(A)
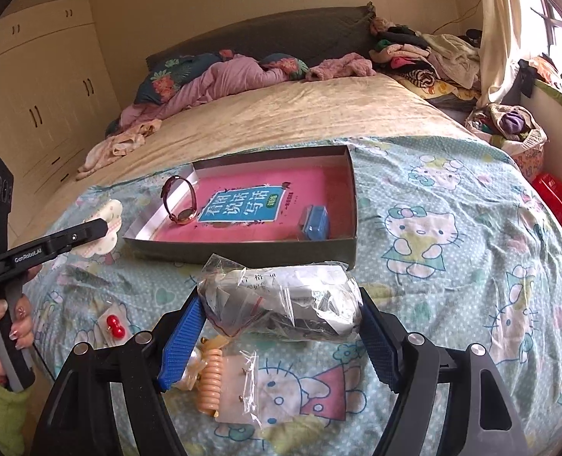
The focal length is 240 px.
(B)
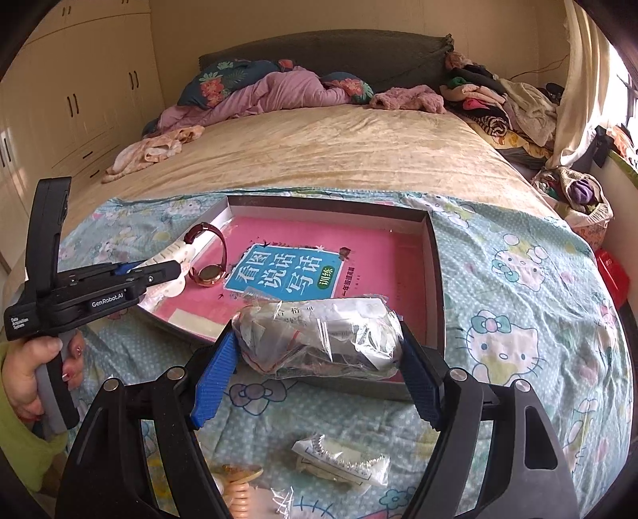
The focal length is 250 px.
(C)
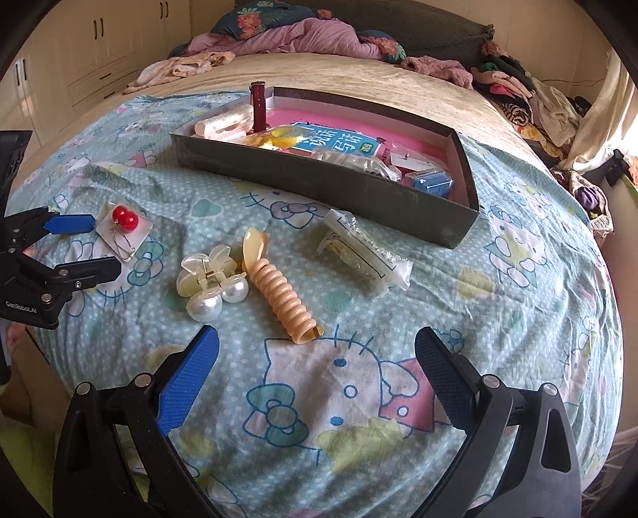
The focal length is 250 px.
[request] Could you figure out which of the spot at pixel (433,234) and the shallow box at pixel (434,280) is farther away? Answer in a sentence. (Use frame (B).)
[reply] The spot at pixel (433,234) is deeper.
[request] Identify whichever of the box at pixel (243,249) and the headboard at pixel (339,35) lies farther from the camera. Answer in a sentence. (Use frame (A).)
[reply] That would be the headboard.
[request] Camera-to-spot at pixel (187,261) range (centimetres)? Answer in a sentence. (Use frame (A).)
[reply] I'd estimate 26.3 cm.
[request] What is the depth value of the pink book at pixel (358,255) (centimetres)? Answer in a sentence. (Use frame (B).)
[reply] Its depth is about 28.4 cm.
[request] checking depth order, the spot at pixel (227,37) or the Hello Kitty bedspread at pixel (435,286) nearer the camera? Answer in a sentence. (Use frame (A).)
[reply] It's the Hello Kitty bedspread at pixel (435,286).
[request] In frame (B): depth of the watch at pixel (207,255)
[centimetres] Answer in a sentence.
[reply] I'd estimate 30.3 cm.
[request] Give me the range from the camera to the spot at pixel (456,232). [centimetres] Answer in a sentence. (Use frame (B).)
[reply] It's about 30.1 cm away.
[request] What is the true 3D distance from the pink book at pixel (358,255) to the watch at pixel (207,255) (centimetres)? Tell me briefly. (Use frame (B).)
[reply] approx 19.5 cm
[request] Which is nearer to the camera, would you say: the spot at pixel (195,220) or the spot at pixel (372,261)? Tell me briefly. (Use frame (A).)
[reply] The spot at pixel (372,261), it seems.
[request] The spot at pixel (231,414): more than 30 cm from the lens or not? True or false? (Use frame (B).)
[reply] False.
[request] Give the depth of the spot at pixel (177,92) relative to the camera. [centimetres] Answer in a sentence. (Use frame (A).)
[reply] It's roughly 123.2 cm from the lens.
